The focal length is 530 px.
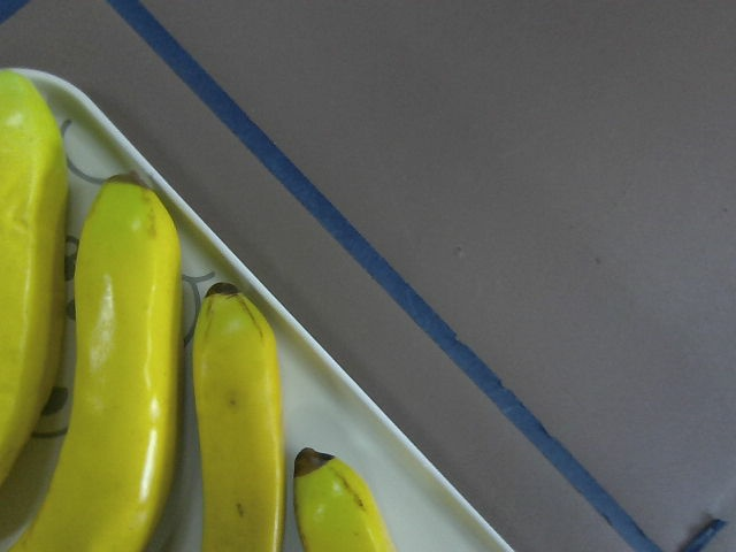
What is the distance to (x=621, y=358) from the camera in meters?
0.26

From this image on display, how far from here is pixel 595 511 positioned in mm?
259

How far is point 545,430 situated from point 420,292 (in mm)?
90

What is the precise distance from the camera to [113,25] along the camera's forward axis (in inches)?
8.87

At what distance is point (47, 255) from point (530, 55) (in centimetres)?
23.0

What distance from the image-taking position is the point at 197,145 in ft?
0.76

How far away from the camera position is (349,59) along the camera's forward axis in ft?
0.80

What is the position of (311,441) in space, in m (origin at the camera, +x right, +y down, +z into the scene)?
(-0.025, 0.071, 0.234)

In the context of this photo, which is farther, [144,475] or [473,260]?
[473,260]

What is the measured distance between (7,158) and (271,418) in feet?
0.44

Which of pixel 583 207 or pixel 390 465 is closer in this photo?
pixel 390 465

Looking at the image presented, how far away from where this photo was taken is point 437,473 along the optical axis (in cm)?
23.7

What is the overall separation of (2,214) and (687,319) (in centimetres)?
30.6

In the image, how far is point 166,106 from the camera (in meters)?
0.23

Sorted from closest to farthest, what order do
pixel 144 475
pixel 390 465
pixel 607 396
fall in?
pixel 144 475 → pixel 390 465 → pixel 607 396

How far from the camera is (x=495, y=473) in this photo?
9.85 inches

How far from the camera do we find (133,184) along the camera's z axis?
0.20 meters

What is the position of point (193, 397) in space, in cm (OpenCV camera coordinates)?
(-7.4, 5.0, 22.6)

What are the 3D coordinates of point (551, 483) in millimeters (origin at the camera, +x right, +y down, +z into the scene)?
(87, 98, 255)

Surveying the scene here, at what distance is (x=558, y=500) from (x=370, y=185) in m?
0.17

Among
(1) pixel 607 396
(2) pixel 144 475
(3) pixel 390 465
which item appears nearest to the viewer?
(2) pixel 144 475

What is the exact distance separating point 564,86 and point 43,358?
0.26 metres

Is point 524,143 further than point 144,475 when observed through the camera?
Yes
